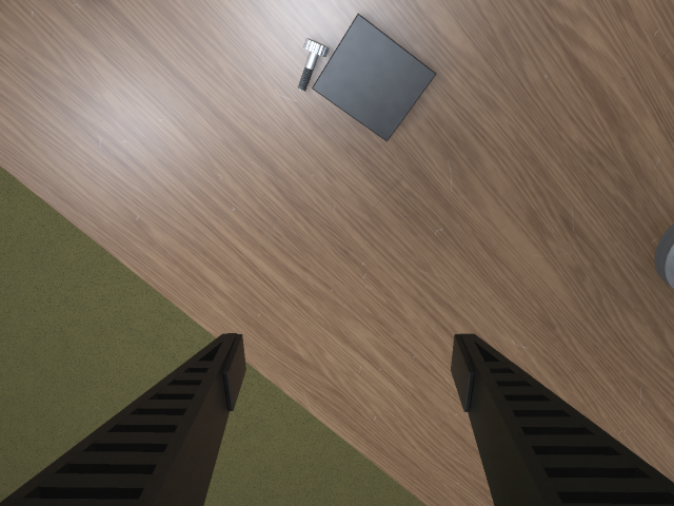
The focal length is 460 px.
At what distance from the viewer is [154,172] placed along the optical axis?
0.422 metres

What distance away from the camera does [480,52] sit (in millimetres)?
365

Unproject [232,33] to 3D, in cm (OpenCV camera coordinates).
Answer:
(-8.4, -17.5, 36.7)

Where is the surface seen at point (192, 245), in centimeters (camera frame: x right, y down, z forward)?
(-14.3, -0.8, 45.3)

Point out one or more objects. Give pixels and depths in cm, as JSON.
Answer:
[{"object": "bolt", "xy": [311, 61], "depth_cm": 36.1}, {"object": "box", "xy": [373, 78], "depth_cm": 35.1}]

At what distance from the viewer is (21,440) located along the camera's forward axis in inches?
72.43

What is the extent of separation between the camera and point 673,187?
0.406m

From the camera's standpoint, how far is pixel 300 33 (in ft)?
1.196

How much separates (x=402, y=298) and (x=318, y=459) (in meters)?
1.552

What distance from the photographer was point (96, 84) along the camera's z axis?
0.389 metres

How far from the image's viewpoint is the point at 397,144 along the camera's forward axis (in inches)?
15.77

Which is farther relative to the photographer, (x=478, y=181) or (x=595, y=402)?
(x=595, y=402)

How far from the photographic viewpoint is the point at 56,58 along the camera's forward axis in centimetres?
38.1

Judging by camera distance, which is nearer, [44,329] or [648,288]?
[648,288]

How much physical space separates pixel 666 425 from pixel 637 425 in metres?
0.032

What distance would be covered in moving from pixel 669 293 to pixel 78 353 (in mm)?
1739

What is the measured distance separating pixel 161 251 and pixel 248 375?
4.155 ft

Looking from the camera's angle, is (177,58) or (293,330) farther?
(293,330)
